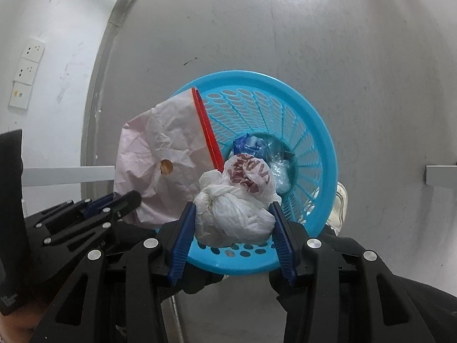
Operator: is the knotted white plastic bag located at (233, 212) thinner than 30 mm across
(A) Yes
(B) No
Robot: B
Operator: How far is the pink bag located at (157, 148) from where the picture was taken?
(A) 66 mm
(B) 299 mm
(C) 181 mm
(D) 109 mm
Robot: C
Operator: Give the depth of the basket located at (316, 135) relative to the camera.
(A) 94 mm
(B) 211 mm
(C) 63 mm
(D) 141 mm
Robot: B
